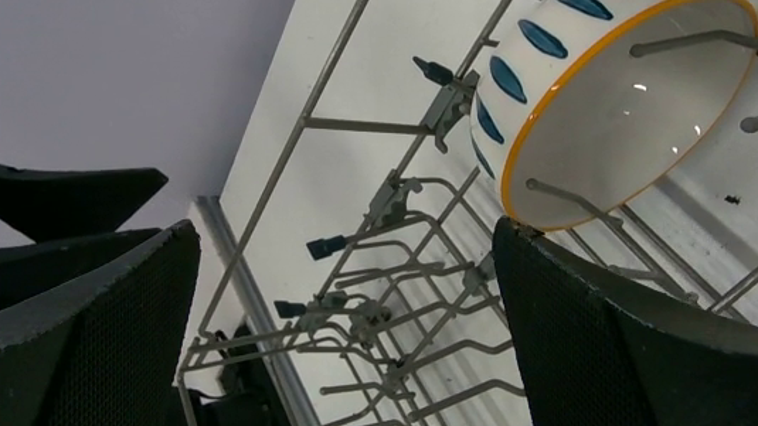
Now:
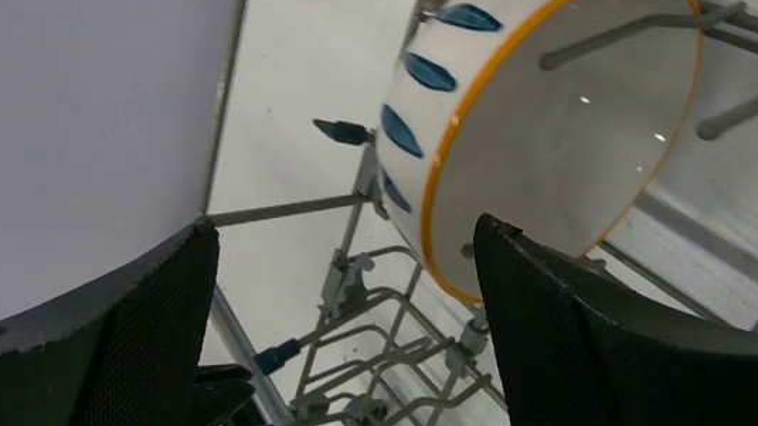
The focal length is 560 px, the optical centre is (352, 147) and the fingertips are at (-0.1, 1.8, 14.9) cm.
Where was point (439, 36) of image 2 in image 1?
[558, 13]
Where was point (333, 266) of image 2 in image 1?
[387, 183]
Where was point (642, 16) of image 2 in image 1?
[715, 30]
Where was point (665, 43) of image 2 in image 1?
[725, 54]
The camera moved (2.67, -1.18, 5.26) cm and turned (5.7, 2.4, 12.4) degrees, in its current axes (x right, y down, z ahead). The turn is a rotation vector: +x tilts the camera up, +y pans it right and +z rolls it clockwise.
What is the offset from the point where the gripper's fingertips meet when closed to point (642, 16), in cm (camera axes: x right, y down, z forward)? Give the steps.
Same point in image 1: (715, 30)
Lens distortion: small
With the camera's turn undone = (715, 30) rotated by (-5.7, -2.4, -12.4) degrees = (649, 20)
Parallax in x = 649 - 642 = 7 px, too small to triangulate
Depth by eye: about 15.8 cm
Right of the camera: about 8.3 cm
Down from the camera: about -3.8 cm
From the fingertips = (right, down, depth) - fingertips = (8.3, -3.8, 15.8) - (-0.1, 1.8, 14.9) = (8.4, -5.6, 0.9) cm
Between the fingers? no
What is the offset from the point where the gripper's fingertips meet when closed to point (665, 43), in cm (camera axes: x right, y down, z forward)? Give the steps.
Same point in image 1: (725, 54)
Lens distortion: small
With the camera's turn undone = (725, 54) rotated by (-5.7, -2.4, -12.4) degrees = (665, 40)
Parallax in y = 40 - 43 = -3 px, too small to triangulate
Depth by eye: about 17.5 cm
Right of the camera = (x - centre x) * depth / focal length = (665 - 352) * 17.5 / 560 = 9.8 cm
Down from the camera = (y - centre y) * depth / focal length = (43 - 147) * 17.5 / 560 = -3.2 cm
From the fingertips = (right, down, depth) - fingertips = (9.8, -3.2, 17.5) - (-0.1, 1.8, 14.9) = (9.9, -5.0, 2.6) cm
Between the fingers? no
